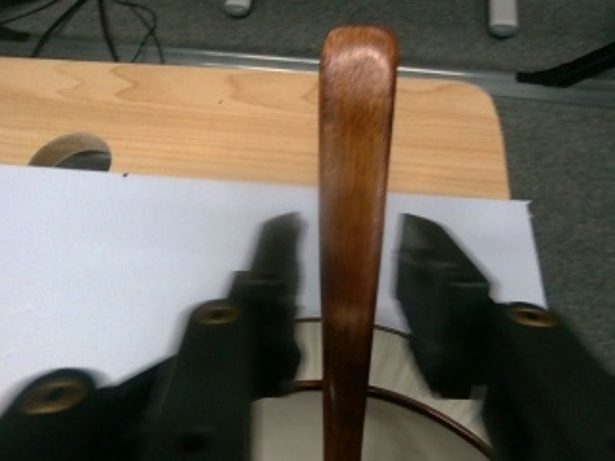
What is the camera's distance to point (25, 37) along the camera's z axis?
122.1 centimetres

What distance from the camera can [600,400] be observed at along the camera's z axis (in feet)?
0.171

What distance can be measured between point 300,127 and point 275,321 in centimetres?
19.4

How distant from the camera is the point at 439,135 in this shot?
248 mm

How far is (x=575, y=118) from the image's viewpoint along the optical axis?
1.032 meters

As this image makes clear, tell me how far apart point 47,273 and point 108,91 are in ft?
0.452

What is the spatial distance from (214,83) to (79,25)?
1.262m

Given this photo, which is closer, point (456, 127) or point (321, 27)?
point (456, 127)

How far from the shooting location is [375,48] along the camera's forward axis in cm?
5.8

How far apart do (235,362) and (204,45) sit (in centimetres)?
128.7

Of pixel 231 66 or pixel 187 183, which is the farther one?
pixel 231 66

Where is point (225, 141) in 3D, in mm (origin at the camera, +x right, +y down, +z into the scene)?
(-49, -54, 252)

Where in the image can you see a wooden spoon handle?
[358, 143]

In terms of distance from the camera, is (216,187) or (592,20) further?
(592,20)

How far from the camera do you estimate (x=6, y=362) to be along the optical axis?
174 millimetres

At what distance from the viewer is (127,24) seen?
1.239m

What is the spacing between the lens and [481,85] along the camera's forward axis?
1088 mm

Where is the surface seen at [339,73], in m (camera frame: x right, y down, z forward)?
(0.005, -0.022, 0.060)
